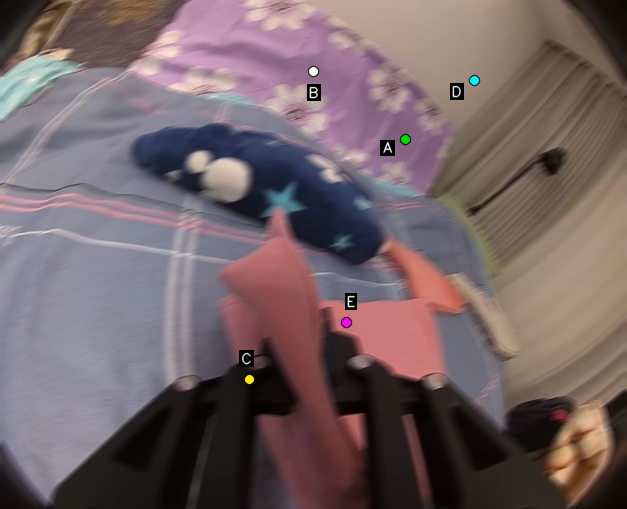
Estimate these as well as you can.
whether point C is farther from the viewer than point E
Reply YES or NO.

NO.

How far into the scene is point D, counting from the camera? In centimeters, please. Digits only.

94.7

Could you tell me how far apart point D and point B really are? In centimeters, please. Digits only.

113.3

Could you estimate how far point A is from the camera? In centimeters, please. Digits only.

101.1

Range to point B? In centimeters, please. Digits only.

70.0

